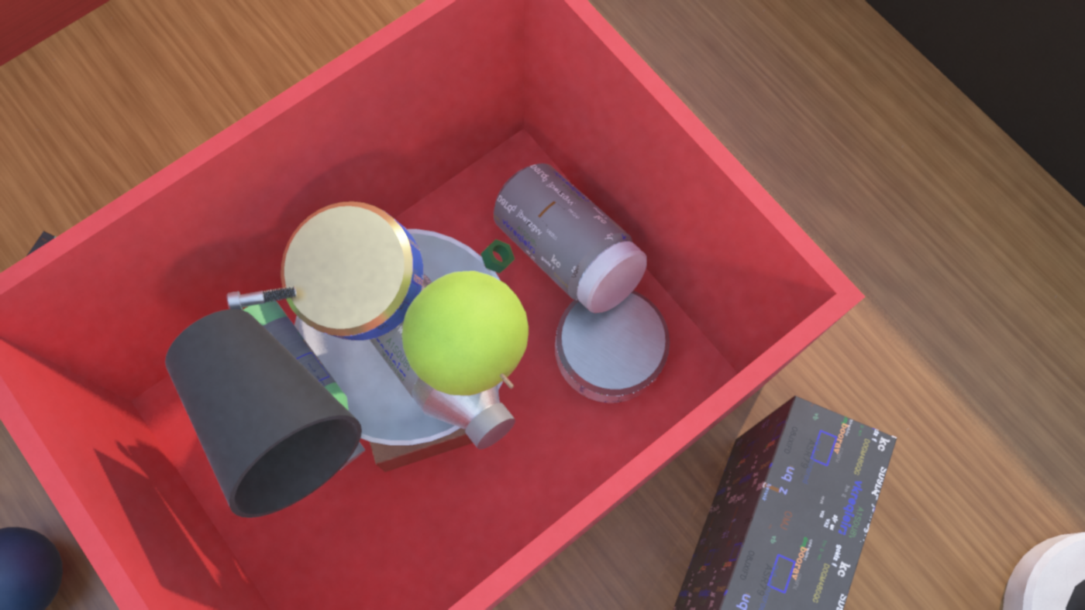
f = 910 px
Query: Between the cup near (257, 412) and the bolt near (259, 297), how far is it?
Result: Estimated: 10.0 cm.
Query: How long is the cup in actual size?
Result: It measures roughly 11.7 cm.
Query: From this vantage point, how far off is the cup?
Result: Looks like 47.7 cm.
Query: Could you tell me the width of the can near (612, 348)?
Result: It measures about 8.5 cm.
